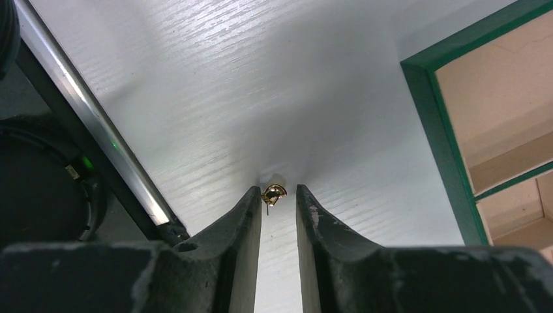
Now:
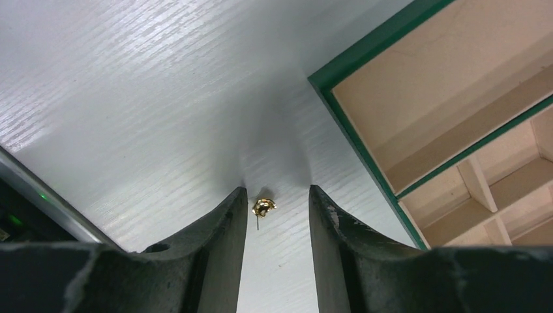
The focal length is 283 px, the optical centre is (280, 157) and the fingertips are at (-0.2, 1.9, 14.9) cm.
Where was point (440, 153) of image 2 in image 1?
[526, 160]
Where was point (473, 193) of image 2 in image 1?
[549, 212]
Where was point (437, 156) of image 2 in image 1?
[522, 163]
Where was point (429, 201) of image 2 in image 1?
[497, 213]
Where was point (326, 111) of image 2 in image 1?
[408, 101]
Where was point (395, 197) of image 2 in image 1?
[474, 198]
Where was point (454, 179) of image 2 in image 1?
[529, 193]
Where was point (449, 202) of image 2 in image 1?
[519, 218]
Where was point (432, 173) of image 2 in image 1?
[515, 179]
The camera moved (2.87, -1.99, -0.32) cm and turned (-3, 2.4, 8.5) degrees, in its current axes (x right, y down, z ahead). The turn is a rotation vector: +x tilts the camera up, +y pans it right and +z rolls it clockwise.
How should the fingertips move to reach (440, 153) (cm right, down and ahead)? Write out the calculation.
In image 1: (526, 160)
Lens distortion: small
Corrected for the turn = (526, 160) rotated by (3, -2.4, -8.5) degrees = (504, 111)
Disparity in x = 504 - 440 = 64 px
Pixels from centre = 504 - 280 = 224 px
Depth = (focal length * move right - pixels from centre * move ahead) / disparity = (283 * 2.87 - 224 * (-0.32)) / 64 = (812.21 - (-71.68)) / 64 = 883.89 / 64 = 13.8 cm
Right of the camera = (x - centre x) * depth / focal length = (440 - 280) * 13.8 / 283 = 7.8 cm
Down from the camera = (y - centre y) * depth / focal length = (153 - 157) * 13.8 / 283 = -0.2 cm
From the fingertips = (right, down, depth) - fingertips = (7.8, -0.2, 13.8) - (-0.2, 1.9, 14.9) = (8.0, -2.1, -1.1) cm
Between the fingers? no
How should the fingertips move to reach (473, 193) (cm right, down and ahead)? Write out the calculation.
In image 1: (549, 212)
Lens distortion: small
Corrected for the turn = (549, 212) rotated by (3, -2.4, -8.5) degrees = (530, 157)
Disparity in x = 530 - 473 = 57 px
Pixels from centre = 530 - 280 = 250 px
Depth = (focal length * move right - pixels from centre * move ahead) / disparity = (283 * 2.87 - 250 * (-0.32)) / 57 = (812.21 - (-80)) / 57 = 892.21 / 57 = 15.7 cm
Right of the camera ≈ 10.9 cm
Down from the camera ≈ 2.0 cm
From the fingertips = (right, down, depth) - fingertips = (10.9, 2.0, 15.7) - (-0.2, 1.9, 14.9) = (11.1, 0.1, 0.8) cm
Between the fingers? no
